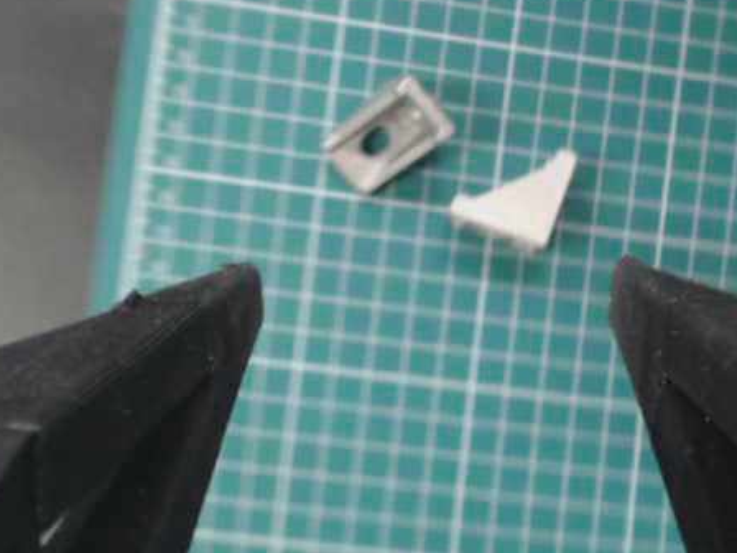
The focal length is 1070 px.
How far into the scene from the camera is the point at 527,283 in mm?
296

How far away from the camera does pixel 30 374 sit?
10.4 centimetres

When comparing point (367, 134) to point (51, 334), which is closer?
point (51, 334)

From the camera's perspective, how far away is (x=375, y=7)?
0.291 m

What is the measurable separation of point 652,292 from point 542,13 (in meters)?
0.177

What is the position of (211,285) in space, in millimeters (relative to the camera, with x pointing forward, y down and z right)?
(138, 1, -20)

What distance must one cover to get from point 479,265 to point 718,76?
0.087m

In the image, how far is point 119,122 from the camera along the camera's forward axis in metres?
0.293

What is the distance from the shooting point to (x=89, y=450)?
9.8cm

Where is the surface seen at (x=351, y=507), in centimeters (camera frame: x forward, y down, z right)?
(29.5, 6.3, -0.5)

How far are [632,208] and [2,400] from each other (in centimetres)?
22.9

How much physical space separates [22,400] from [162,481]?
0.034m

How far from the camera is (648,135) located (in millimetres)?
297

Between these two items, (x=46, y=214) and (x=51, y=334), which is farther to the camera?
(x=46, y=214)

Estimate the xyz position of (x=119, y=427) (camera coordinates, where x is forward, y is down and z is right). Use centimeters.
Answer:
(10.5, 1.5, -2.4)

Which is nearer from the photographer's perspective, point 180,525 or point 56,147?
point 180,525

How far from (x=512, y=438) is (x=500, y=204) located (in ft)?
0.213

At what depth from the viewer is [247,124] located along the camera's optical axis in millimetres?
290

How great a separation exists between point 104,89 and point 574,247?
144 mm

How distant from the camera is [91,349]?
0.112 meters

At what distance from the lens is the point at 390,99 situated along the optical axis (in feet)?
0.941
